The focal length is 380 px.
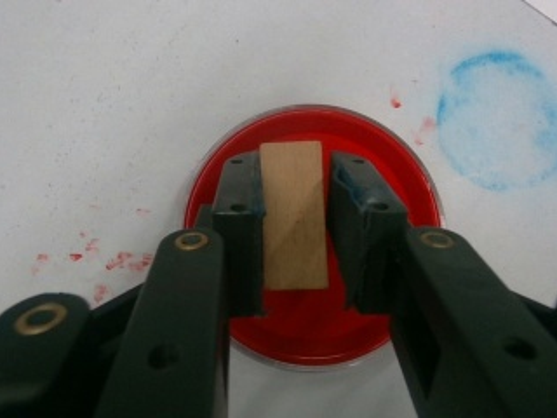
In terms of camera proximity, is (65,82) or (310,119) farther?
(65,82)

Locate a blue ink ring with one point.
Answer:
(507,122)

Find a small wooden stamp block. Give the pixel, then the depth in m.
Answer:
[295,216], 0.098 m

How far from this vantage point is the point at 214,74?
0.135m

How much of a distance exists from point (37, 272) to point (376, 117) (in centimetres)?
12.8

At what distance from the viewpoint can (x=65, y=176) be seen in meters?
0.132

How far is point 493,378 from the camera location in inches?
1.83

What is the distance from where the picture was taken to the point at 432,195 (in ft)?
0.362

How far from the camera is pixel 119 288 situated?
0.413ft

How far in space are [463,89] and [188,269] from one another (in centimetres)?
11.5

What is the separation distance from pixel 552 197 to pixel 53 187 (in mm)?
170

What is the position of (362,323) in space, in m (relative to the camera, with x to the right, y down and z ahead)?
(0.024, 0.033, 0.109)

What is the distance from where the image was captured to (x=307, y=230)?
99mm

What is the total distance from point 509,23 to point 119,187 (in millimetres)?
149

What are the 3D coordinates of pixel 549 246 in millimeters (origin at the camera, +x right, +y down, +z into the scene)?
(88, 12, 123)

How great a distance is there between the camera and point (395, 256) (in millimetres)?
80

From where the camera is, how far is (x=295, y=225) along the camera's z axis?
0.098m

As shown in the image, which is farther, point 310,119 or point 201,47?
point 201,47

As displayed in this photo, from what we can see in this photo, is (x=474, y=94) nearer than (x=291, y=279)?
No
